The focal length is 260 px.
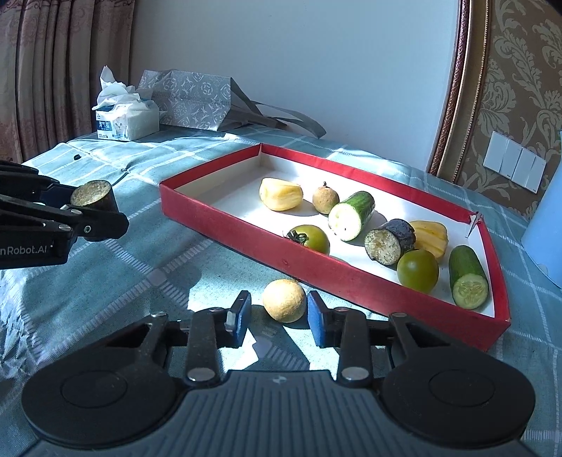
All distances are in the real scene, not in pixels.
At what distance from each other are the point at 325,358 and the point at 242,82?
82.1 centimetres

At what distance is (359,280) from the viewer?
160 millimetres

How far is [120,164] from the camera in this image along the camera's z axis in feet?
1.140

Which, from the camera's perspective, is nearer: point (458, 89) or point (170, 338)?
point (170, 338)

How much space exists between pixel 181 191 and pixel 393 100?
22.63 inches

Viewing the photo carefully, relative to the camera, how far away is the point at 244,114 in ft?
1.770

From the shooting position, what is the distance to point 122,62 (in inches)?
33.69

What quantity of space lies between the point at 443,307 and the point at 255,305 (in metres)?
0.123

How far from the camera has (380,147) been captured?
632 mm

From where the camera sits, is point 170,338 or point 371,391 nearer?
point 371,391

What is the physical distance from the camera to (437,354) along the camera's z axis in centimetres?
5.7

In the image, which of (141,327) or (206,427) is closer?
(206,427)

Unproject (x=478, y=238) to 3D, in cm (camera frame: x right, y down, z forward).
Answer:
(23.1, 0.5, 23.8)

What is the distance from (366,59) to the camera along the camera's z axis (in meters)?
0.537

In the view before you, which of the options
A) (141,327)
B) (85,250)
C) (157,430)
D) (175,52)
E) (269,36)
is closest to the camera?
(157,430)

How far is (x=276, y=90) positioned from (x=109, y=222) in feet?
2.300

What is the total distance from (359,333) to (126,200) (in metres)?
0.282

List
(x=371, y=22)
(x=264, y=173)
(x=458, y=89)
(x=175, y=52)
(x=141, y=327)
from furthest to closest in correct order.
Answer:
(x=175, y=52), (x=371, y=22), (x=458, y=89), (x=264, y=173), (x=141, y=327)

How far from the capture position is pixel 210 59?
74.2 cm

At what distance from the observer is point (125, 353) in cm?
5.7

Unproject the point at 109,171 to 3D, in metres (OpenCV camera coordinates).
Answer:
(-0.251, -0.093, 0.325)

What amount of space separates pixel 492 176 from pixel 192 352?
0.675m

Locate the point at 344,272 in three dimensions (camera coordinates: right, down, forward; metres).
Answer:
(0.042, 0.025, 0.163)
